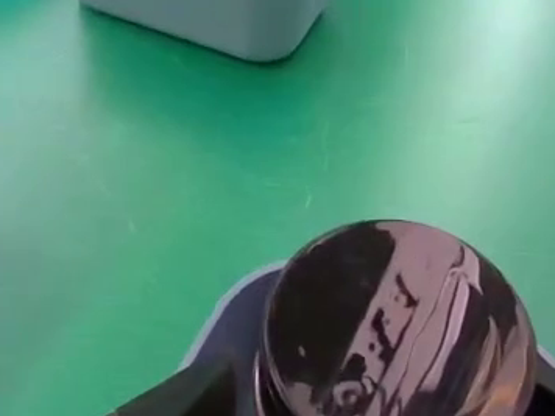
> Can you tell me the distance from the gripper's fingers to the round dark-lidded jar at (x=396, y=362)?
Around 35mm.
